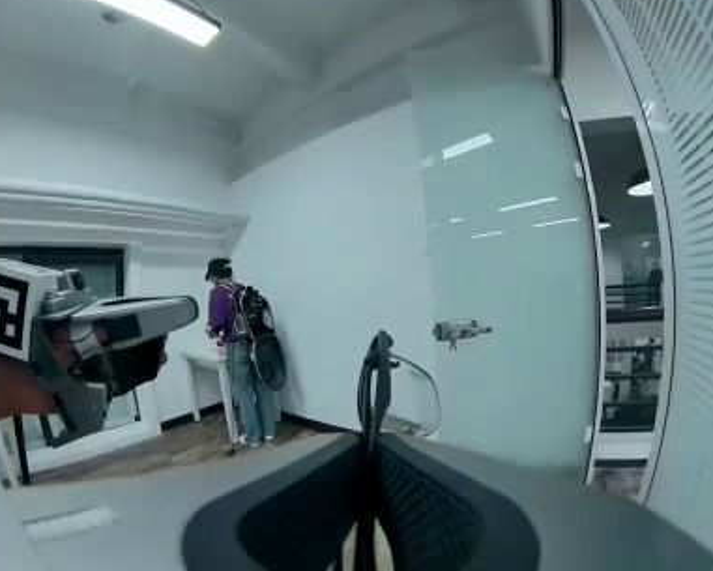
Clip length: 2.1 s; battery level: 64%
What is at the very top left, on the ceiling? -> A bright, long light fixture
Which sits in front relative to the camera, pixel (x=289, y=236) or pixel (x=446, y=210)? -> pixel (x=446, y=210)
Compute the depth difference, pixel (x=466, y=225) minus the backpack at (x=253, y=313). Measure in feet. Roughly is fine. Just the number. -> -4
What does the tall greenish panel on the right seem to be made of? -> Frosted glass
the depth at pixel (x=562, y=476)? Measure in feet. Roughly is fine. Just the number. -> 4
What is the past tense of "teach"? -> Taught
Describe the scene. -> A person in a cap and purple top stands with their back mostly turned near a small white table in the corner of a white-walled room. A tall frosted panel stands to the right, and a handheld device with a black-and-white marker shows at the left edge. Dark gripper fingers are in the foreground.
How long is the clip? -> The clip is 2.1 s long.
